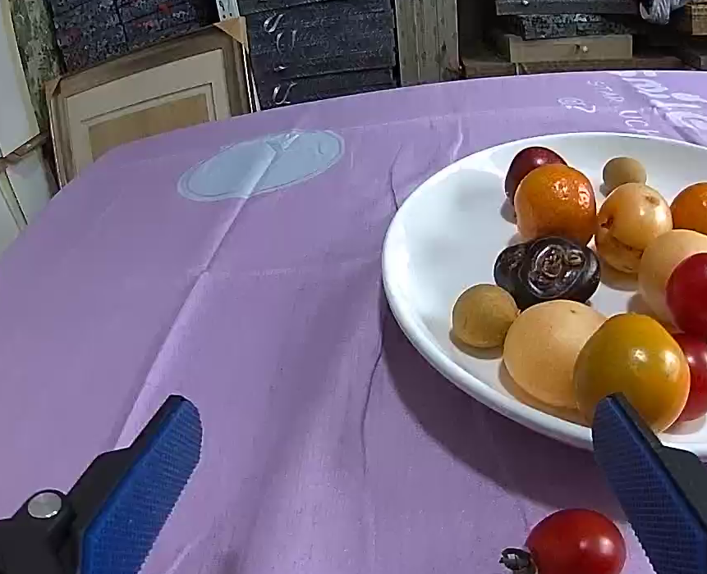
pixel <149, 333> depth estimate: 28.0 centimeters
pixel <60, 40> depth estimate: 127.0 centimeters
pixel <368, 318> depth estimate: 25.8 centimeters
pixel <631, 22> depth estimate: 105.1 centimeters
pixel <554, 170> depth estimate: 23.5 centimeters
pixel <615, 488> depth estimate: 9.5 centimeters
